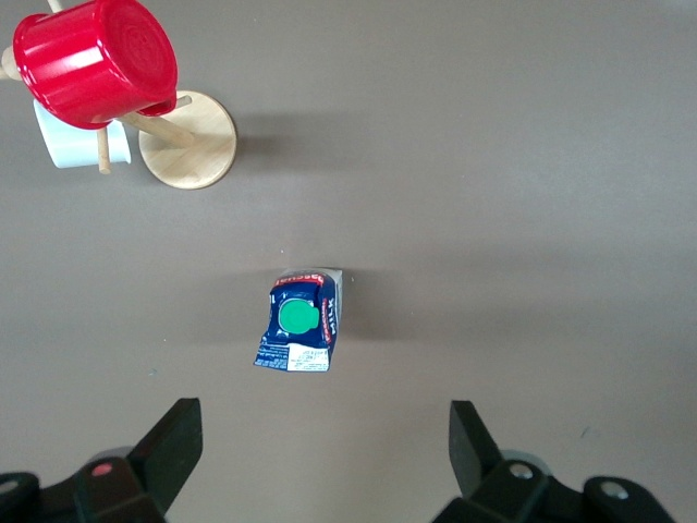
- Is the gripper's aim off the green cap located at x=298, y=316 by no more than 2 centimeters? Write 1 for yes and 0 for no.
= 0
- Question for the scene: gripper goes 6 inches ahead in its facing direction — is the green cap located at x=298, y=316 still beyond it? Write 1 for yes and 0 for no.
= 1
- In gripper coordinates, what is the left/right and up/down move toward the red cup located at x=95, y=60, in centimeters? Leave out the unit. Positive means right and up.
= [-14.6, 17.8]
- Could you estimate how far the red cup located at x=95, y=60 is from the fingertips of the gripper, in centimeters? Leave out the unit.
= 25.3
